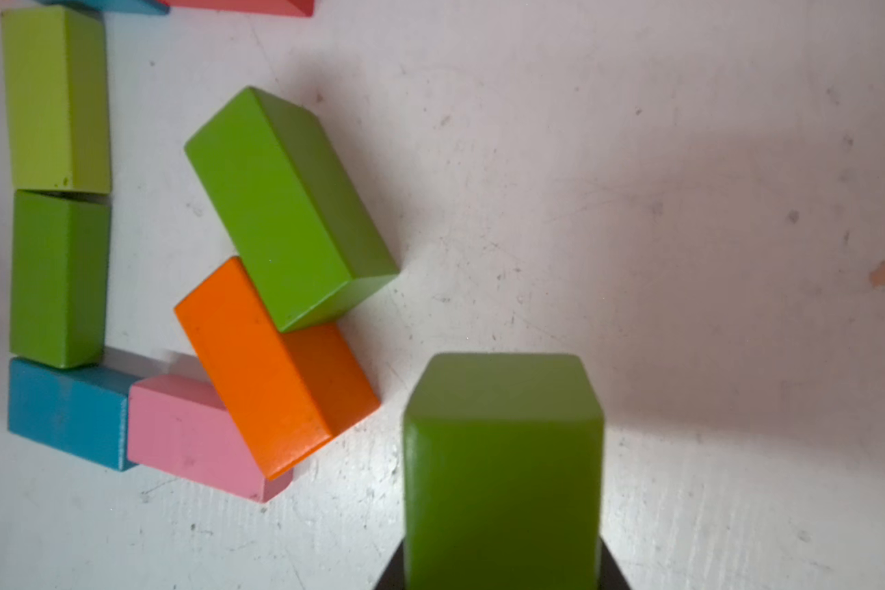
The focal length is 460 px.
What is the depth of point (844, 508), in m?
0.131
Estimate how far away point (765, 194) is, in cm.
12.8
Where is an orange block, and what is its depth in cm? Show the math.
Location: (292, 387)
Opposite edges: (223, 264), (325, 443)
Apparent size = sqrt((325 - 223)^2 + (443 - 264)^2) = 206 px
Physical size ≈ 5.9 cm
Distance = focal length * physical size / apparent size = 460 * 5.9 / 206 = 13.2 cm
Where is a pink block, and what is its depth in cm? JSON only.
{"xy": [187, 441], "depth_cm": 16.5}
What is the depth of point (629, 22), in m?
0.132
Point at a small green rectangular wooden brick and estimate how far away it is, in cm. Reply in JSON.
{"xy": [55, 50], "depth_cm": 16.4}
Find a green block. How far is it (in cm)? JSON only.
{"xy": [278, 187], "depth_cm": 13.0}
